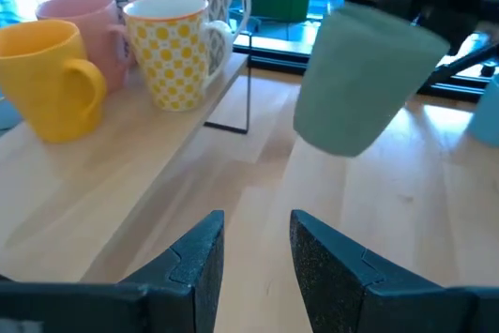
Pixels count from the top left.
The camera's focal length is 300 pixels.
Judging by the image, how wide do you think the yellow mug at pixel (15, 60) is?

3.1 inches

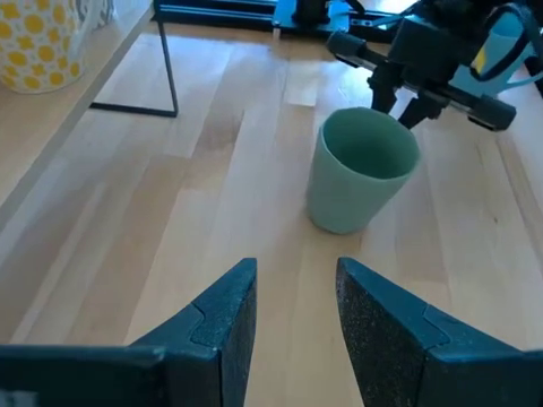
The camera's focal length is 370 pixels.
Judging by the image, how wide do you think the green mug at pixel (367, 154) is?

3.1 inches

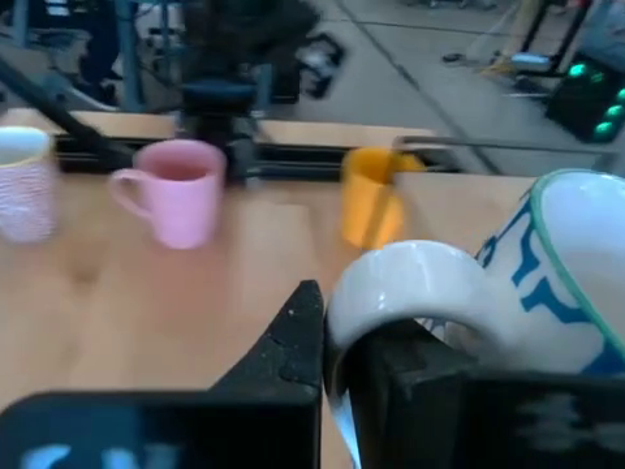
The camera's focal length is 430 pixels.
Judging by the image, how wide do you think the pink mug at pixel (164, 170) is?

4.4 inches

